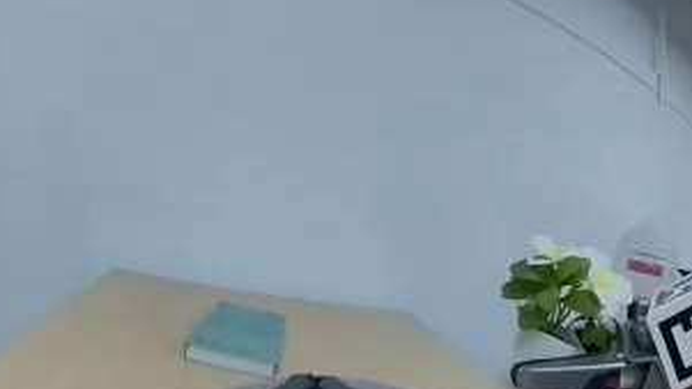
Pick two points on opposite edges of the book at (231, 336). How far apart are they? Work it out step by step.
Physical span ≈ 17.2 cm
Endpoints: (194, 329), (282, 347)
Span in the image = √((282 - 194)² + (347 - 329)²) = 90 px
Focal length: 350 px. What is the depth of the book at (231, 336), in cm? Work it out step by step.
Distance from the camera = focal length · physical span / span in the image = 350 · 17.2 / 90 = 66.9 cm
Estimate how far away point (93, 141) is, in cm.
97.8
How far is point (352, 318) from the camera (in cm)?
101.0
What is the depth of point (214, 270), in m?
1.083
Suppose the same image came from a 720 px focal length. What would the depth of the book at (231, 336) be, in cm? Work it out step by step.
Distance from the camera = focal length · physical span / span in the image = 720 · 17.2 / 90 = 137.6 cm
